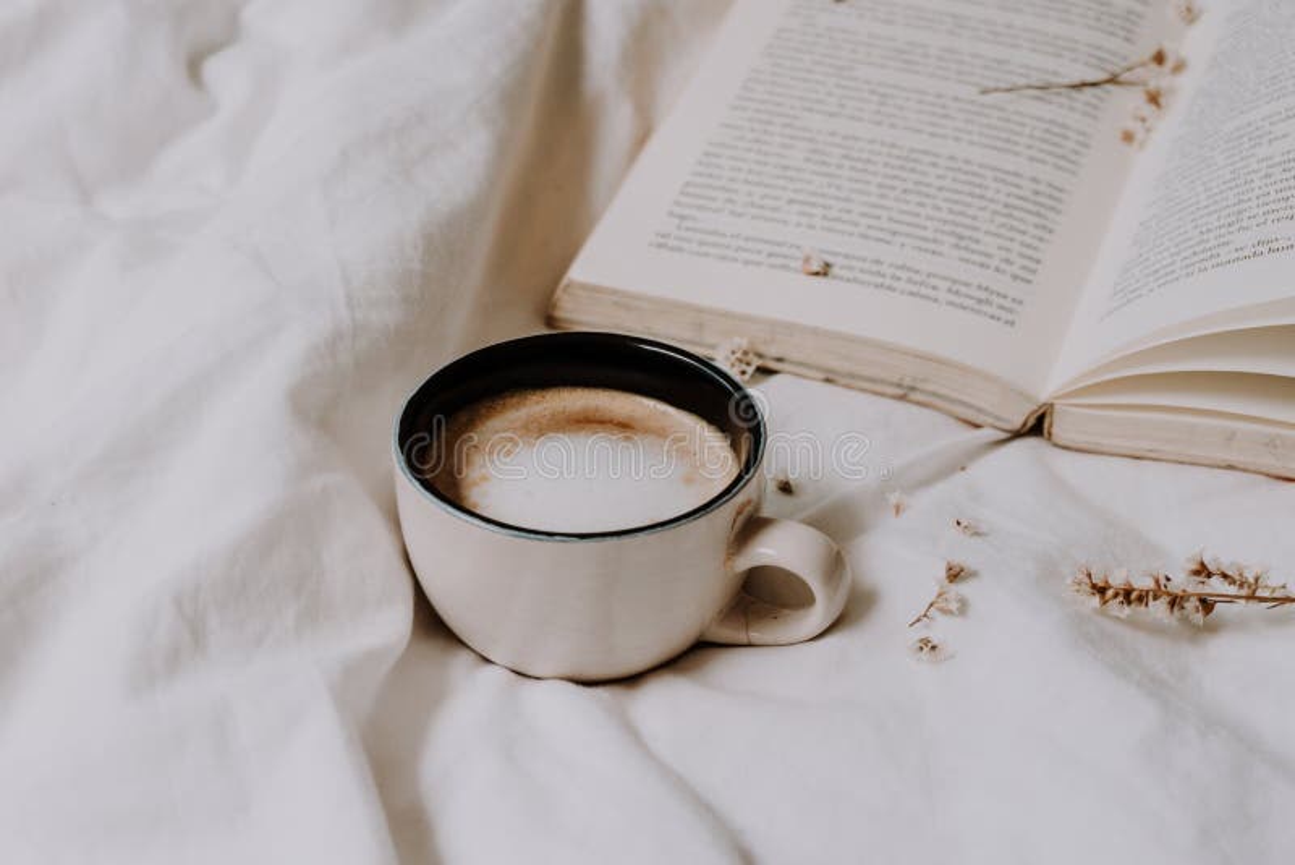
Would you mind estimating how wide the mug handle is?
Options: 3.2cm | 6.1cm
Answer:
3.2cm
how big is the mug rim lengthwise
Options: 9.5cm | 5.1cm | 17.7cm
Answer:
9.5cm
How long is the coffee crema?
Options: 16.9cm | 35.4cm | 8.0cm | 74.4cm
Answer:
8.0cm
